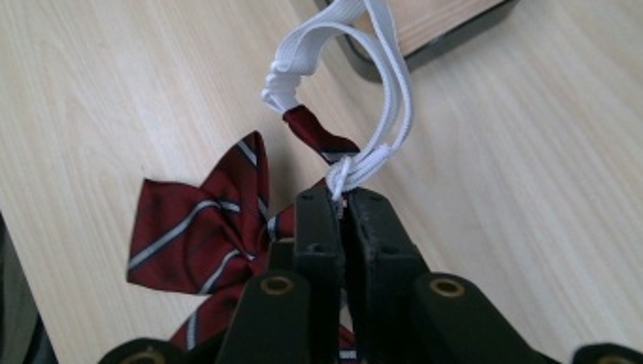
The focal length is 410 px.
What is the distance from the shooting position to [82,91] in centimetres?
24.1

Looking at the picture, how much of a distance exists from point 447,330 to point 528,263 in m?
0.18

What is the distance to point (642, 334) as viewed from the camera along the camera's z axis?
8.32 inches

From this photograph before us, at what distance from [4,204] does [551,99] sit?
1.053 ft

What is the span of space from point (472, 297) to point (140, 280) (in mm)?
200

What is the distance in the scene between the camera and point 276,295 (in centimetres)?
6.8

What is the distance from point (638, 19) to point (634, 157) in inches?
2.84

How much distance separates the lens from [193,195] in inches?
8.86

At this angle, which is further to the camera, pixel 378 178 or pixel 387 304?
pixel 378 178

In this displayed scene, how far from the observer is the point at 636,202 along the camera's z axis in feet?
0.71

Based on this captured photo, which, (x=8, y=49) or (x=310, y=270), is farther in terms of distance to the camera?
(x=8, y=49)

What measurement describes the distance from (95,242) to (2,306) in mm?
155

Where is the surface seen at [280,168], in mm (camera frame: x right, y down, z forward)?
(-24, -7, 229)

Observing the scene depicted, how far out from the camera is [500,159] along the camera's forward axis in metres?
0.22

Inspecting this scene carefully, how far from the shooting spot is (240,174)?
21.9 centimetres

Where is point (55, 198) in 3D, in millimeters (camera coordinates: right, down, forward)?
(-160, 10, 236)

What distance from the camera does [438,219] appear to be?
0.22m

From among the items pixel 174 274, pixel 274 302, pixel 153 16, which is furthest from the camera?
pixel 153 16

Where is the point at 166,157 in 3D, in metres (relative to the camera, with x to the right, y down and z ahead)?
(-0.090, -0.014, 0.234)

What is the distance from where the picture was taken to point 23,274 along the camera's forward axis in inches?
12.14

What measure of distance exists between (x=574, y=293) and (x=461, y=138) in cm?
9.7

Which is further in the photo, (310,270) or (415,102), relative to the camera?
(415,102)

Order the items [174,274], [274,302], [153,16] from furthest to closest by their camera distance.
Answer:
[153,16] > [174,274] > [274,302]
